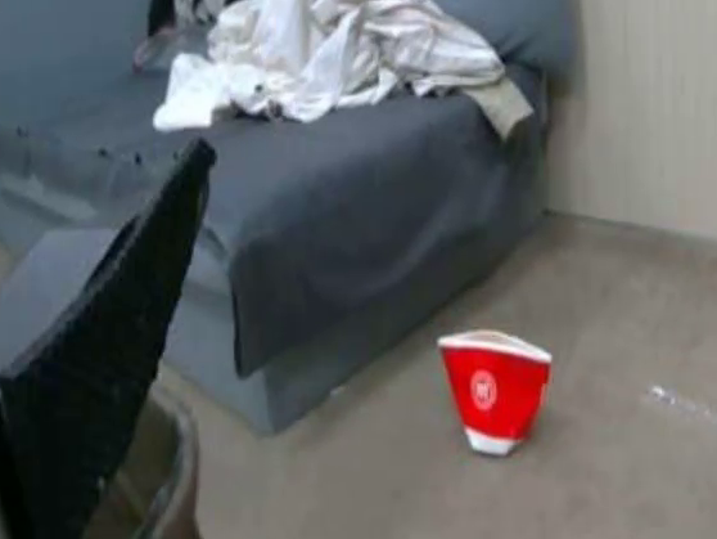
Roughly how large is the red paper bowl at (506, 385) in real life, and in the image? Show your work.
Real span ≈ 12.5 cm
Edges: (454, 401), (548, 374)
Apparent span = √((548 - 454)² + (401 - 374)²) = 98 px
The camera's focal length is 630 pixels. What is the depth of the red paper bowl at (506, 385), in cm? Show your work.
Distance from the camera = focal length · real span / apparent span = 630 · 12.5 / 98 = 80.4 cm
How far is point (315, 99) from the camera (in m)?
1.104
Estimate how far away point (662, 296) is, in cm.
105.1
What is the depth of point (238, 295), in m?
0.762
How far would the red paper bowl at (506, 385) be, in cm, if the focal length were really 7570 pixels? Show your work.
Distance from the camera = focal length · real span / apparent span = 7570 · 12.5 / 98 = 965.6 cm
